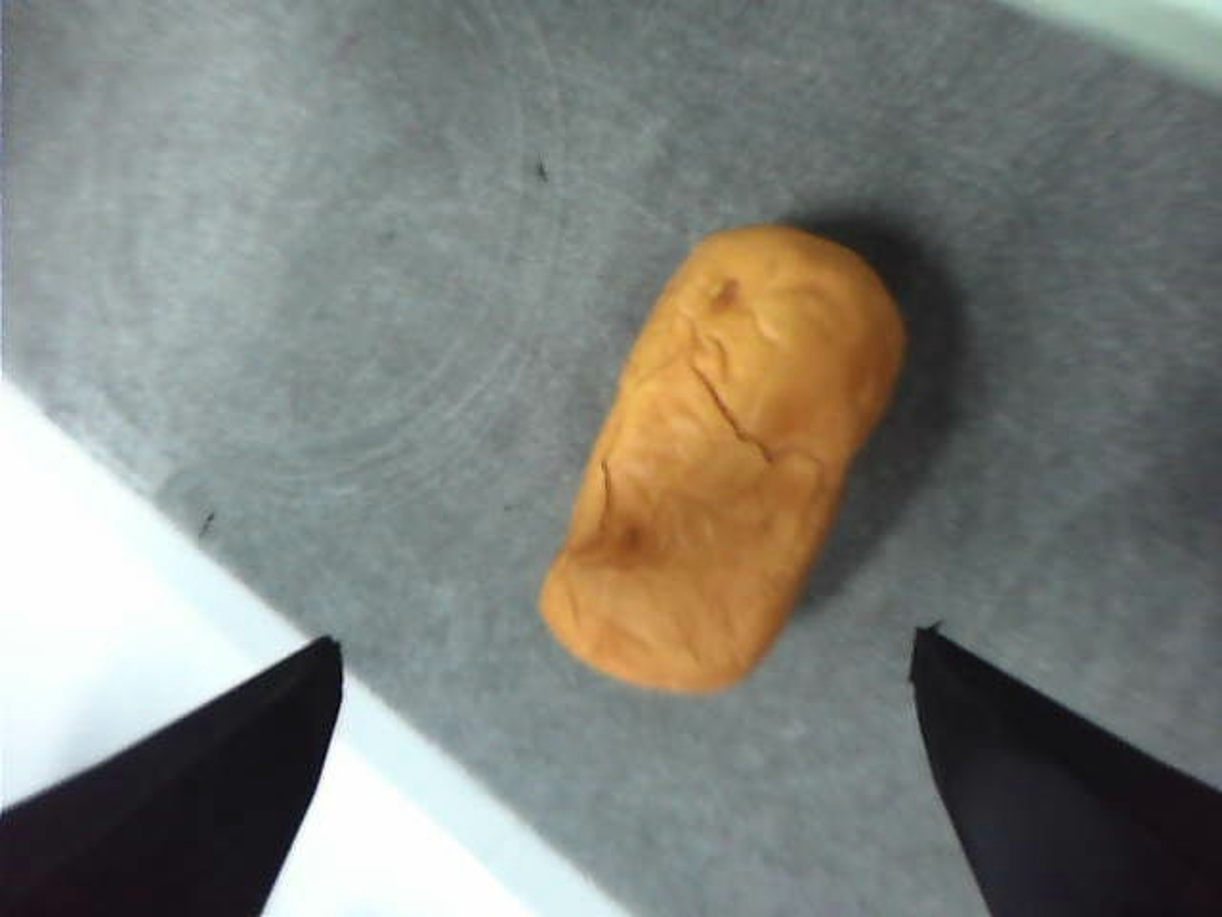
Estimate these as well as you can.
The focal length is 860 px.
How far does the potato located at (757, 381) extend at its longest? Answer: 9 cm
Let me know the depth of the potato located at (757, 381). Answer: 14 cm
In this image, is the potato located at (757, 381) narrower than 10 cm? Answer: Yes
